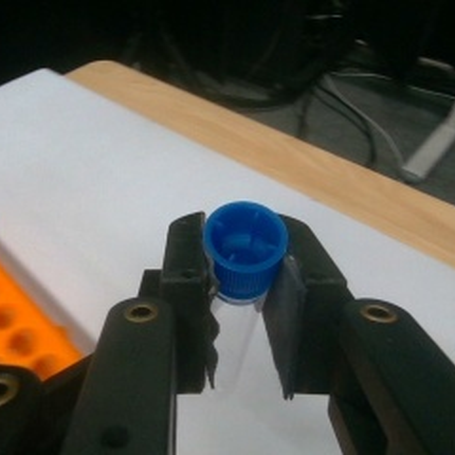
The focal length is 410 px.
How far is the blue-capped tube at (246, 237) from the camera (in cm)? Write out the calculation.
Actual size ~ 2.3 cm
Endpoints: (246, 201), (246, 304)
Apparent size = 304 - 201 = 103 px
Depth = focal length * actual size / apparent size = 410 * 2.3 / 103 = 9.2 cm
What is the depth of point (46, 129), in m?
0.444
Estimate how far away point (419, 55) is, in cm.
139.9
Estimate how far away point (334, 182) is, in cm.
40.9
